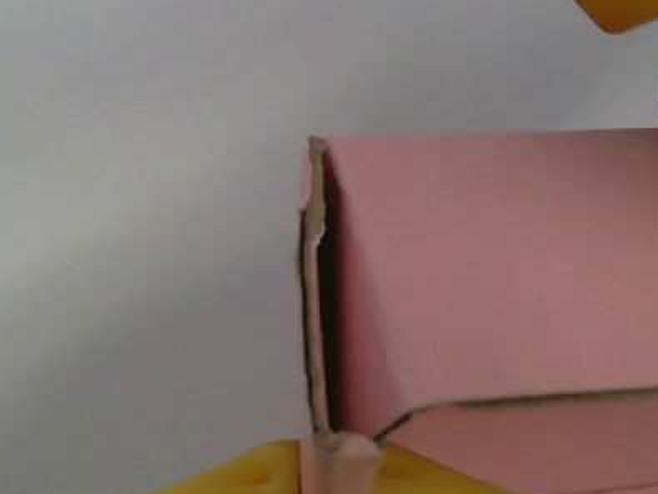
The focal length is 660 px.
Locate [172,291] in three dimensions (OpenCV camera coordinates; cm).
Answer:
(-4.5, 1.3, 18.5)

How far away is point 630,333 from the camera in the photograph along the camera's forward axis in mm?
71

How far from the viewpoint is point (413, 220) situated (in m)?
0.083

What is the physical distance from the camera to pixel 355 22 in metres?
0.315

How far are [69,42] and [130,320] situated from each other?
0.527 feet

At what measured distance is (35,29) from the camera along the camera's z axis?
0.930 ft

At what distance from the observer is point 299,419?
16.0 centimetres

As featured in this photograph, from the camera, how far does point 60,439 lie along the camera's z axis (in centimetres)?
15.0

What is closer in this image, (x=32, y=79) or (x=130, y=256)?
(x=130, y=256)

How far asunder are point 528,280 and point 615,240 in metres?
0.015

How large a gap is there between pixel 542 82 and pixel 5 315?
0.767 ft

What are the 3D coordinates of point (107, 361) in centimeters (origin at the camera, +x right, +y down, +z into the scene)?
(-5.7, 3.0, 16.6)

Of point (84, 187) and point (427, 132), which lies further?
point (427, 132)

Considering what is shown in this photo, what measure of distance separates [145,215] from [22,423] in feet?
0.250

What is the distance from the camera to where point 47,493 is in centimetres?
14.1

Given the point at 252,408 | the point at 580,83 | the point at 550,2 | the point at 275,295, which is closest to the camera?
the point at 252,408

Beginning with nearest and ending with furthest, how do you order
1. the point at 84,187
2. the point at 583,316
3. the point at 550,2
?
the point at 583,316 → the point at 84,187 → the point at 550,2

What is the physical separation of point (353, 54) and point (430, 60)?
0.114 ft

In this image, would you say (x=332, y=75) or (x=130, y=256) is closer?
(x=130, y=256)

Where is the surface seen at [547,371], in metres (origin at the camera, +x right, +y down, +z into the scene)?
(0.022, 0.012, 0.066)

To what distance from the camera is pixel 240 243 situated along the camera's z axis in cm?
20.1

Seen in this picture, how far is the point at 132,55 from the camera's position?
0.275 metres

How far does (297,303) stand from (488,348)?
0.399ft
